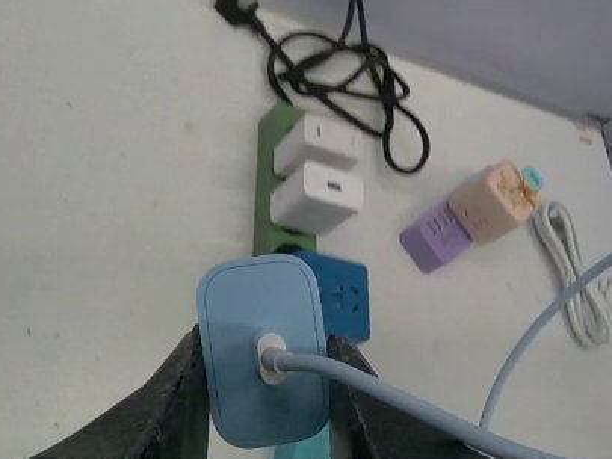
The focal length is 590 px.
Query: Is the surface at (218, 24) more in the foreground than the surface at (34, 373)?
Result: no
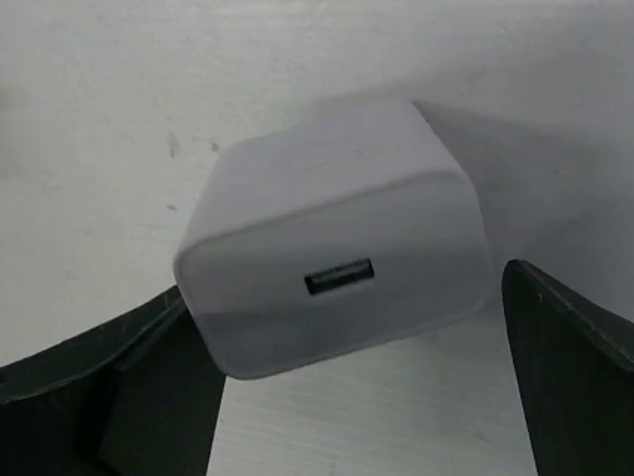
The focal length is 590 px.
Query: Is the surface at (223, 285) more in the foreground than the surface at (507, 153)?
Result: yes
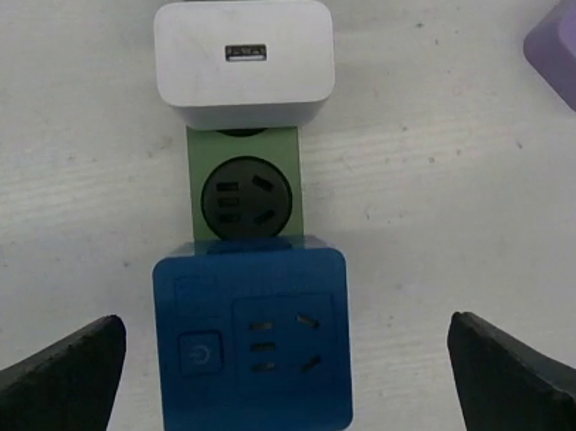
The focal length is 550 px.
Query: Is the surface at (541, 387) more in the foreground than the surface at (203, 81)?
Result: yes
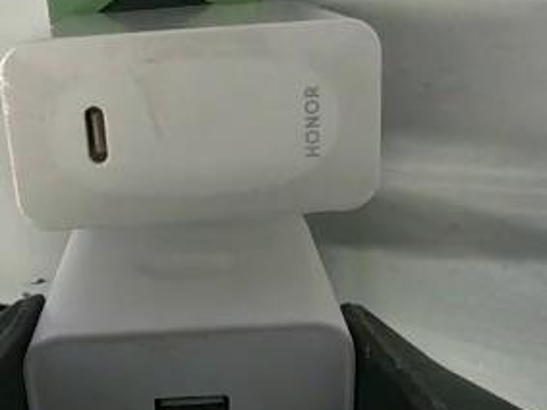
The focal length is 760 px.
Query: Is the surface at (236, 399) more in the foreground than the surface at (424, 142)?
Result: yes
